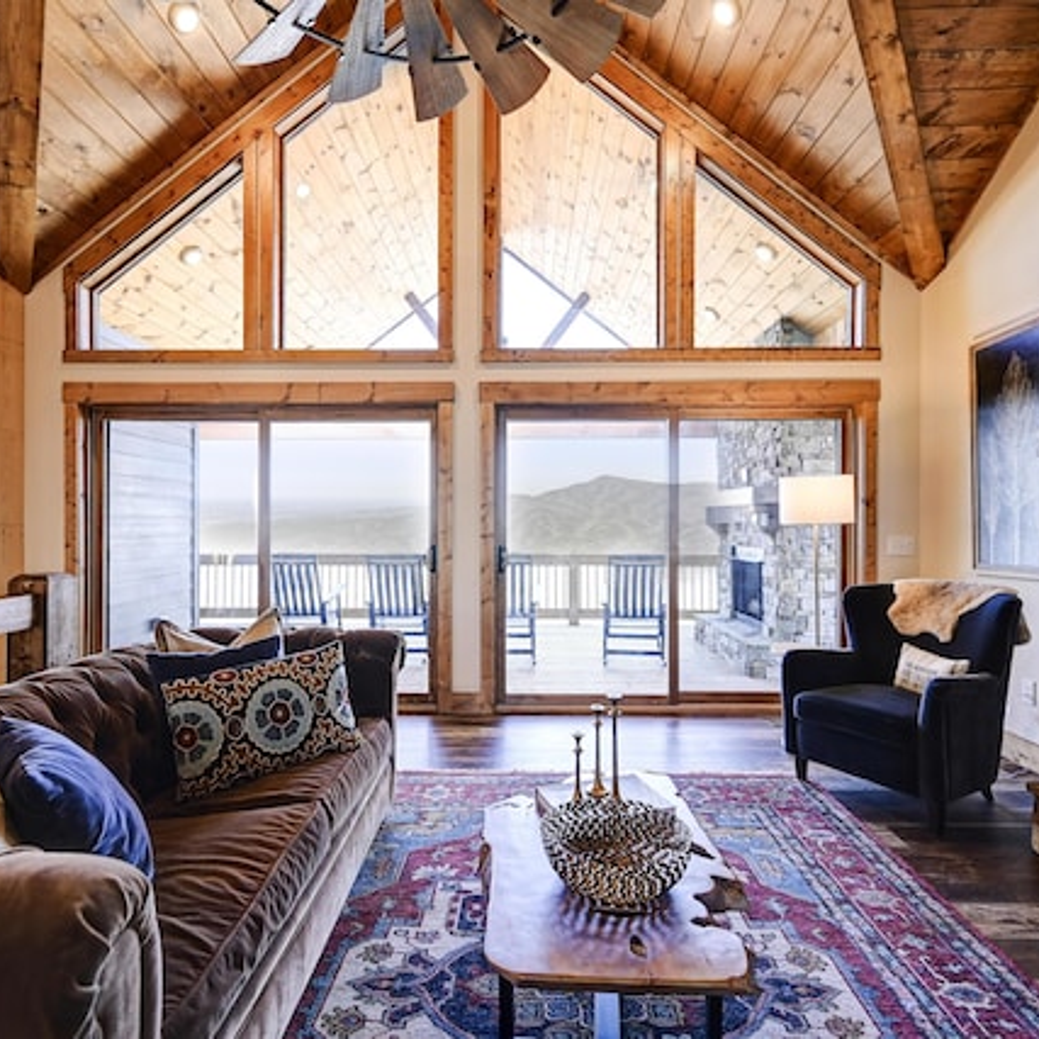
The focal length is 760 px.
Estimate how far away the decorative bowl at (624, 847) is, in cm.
173.9
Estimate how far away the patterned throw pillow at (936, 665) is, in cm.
350.4
